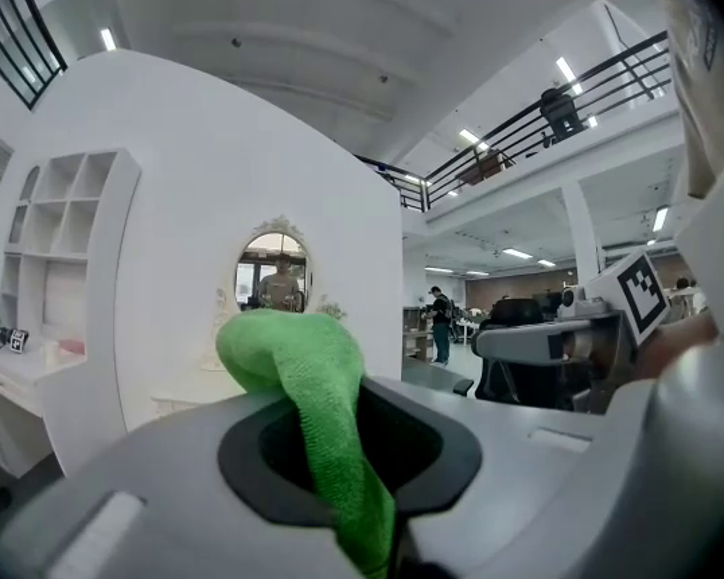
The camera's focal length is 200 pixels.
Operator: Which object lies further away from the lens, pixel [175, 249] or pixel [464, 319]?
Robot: Farther: pixel [464, 319]
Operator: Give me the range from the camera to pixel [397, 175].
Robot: About 3.85 metres.
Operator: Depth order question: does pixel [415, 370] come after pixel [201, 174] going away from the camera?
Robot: yep
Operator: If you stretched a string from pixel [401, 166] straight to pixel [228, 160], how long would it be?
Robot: Approximately 4.61 metres.
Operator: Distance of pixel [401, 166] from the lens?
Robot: Approximately 4.58 metres.
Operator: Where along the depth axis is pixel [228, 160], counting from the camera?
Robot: Close to 1.03 metres.
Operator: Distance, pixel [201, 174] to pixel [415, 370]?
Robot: Just about 3.79 metres.
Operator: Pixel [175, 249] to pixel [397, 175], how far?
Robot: Straight line: 4.09 metres.
